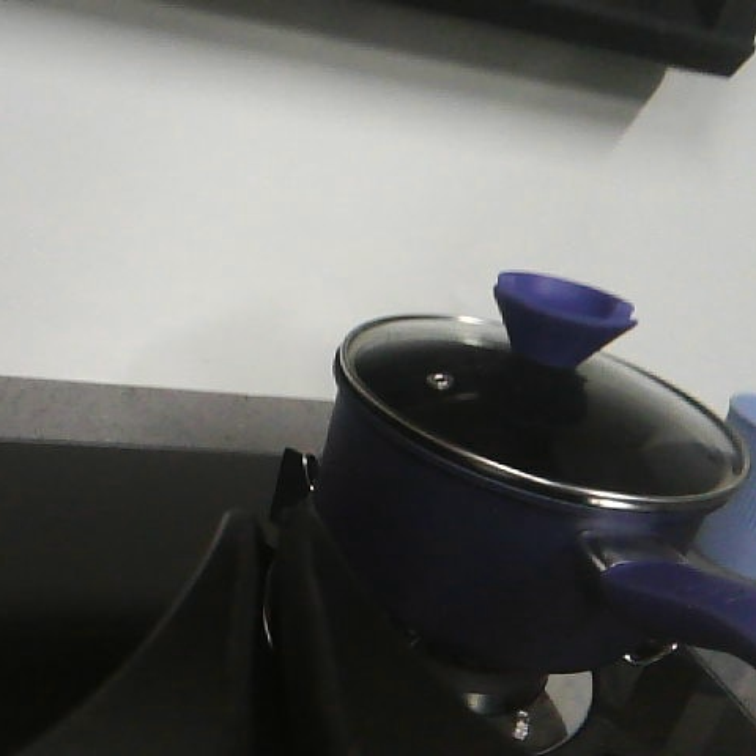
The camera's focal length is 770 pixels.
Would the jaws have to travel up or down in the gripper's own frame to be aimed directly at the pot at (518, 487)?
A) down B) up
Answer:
A)
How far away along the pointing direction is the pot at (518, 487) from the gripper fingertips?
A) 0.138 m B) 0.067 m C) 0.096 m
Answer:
A)
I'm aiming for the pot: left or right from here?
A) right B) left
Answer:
A)
